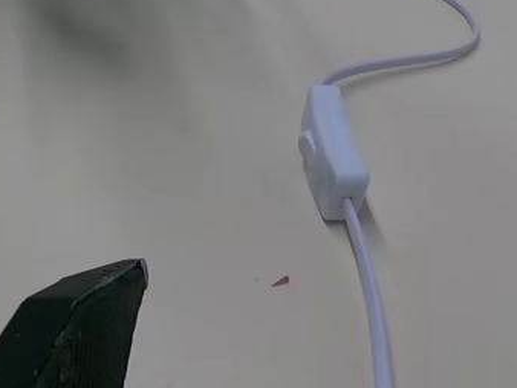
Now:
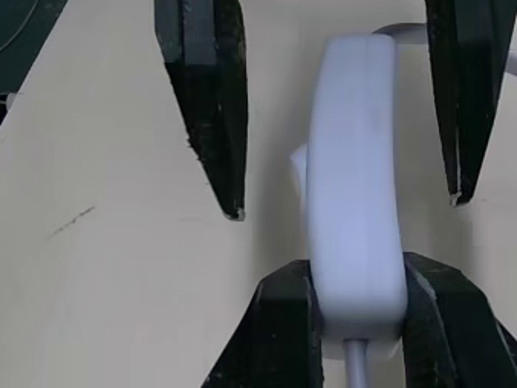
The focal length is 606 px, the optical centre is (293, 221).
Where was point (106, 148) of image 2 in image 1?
out of view
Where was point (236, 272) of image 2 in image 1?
[93, 141]
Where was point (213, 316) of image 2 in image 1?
[83, 169]
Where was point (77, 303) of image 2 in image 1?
out of view
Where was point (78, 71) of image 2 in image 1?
out of view
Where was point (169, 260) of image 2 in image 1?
[36, 144]
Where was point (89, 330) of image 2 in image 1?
out of view
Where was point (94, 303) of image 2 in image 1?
out of view
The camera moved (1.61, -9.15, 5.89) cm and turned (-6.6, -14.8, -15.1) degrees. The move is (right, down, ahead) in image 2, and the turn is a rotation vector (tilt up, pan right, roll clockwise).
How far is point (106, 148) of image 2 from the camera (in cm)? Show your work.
In image 1: out of view, so can't triangulate
Depth ~ 22.4 cm
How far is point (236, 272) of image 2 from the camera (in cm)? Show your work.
In image 1: (93, 141)
Lens distortion: small
Corrected for the turn = (93, 141) rotated by (6.6, 14.8, 15.1) degrees = (288, 46)
Disparity in y = 46 - 272 = -226 px
Pixels from centre = 46 - 221 = -175 px
Depth = (focal length * move down - pixels from centre * move ahead) / disparity = (606 * (-9.15) - (-175) * 5.89) / (-226) = (-5544.9 - (-1030.75)) / (-226) = -4514.15 / (-226) = 20.0 cm
